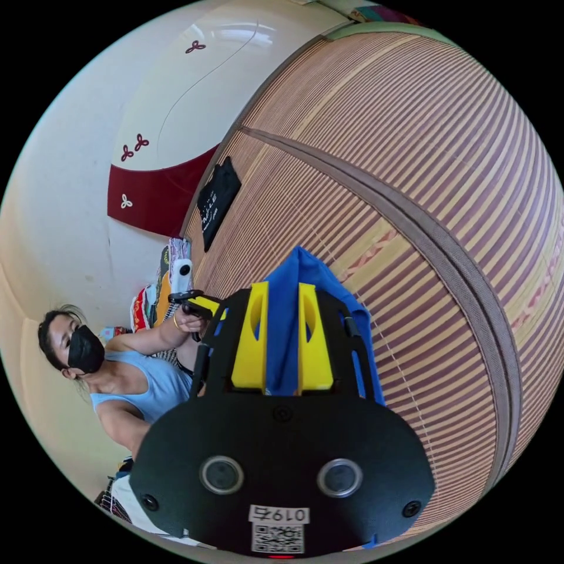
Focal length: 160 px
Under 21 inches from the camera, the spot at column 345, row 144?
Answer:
Yes
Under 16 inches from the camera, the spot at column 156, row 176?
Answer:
No
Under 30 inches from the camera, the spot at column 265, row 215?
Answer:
Yes
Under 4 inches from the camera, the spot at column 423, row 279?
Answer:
No
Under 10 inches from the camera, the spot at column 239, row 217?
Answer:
No
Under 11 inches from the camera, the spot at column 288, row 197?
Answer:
No
